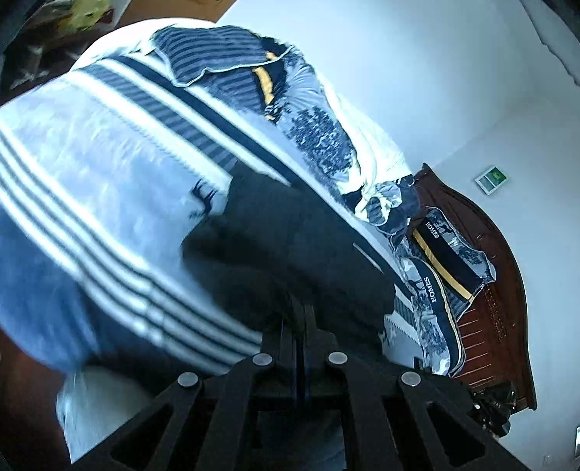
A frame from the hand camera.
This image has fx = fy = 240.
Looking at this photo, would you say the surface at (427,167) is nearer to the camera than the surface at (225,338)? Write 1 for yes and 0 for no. 0
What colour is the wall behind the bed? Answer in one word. White
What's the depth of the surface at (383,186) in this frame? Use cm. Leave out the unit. 104.7
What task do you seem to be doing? I seem to be handling a dark piece of clothing on a bed, perhaps to fold it or pick it up.
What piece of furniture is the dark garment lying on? The bed
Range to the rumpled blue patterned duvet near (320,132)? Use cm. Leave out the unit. 91.9
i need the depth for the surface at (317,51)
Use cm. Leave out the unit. 146.8
